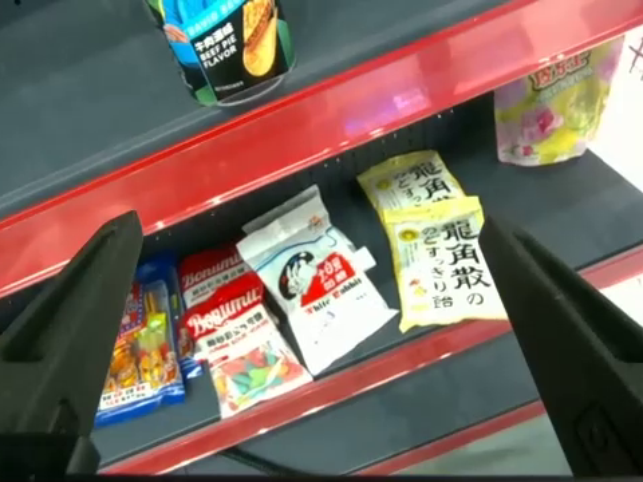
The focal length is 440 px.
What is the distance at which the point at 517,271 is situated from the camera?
11.3 centimetres

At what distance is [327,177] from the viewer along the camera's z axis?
71.5 cm

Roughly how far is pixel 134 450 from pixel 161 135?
0.48 m

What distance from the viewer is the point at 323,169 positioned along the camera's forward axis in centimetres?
70.2

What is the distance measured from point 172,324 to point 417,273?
0.35 metres

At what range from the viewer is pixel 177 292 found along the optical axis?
0.66m

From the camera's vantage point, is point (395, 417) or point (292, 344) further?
point (395, 417)

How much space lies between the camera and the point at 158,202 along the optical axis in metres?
0.24

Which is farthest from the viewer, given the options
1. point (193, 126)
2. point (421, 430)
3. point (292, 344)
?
point (421, 430)

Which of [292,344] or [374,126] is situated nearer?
[374,126]

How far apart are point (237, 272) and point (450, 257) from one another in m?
0.30

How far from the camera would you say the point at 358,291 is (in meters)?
0.59

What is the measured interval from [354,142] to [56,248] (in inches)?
7.16

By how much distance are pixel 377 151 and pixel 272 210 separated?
192mm

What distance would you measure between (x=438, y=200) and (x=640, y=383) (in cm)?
59.9

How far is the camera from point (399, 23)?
0.24 m

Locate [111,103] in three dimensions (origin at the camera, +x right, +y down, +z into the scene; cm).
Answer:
(-13.4, -8.8, 27.1)

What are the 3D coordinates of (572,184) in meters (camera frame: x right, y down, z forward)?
(0.357, -0.081, 0.663)

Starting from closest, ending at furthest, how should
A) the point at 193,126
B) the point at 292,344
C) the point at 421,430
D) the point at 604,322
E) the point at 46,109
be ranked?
the point at 604,322 < the point at 193,126 < the point at 46,109 < the point at 292,344 < the point at 421,430

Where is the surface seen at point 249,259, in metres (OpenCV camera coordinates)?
(-0.103, 0.027, 0.622)

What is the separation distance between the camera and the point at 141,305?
0.64m

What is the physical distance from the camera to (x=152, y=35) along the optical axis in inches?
12.48

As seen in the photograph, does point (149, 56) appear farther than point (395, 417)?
No
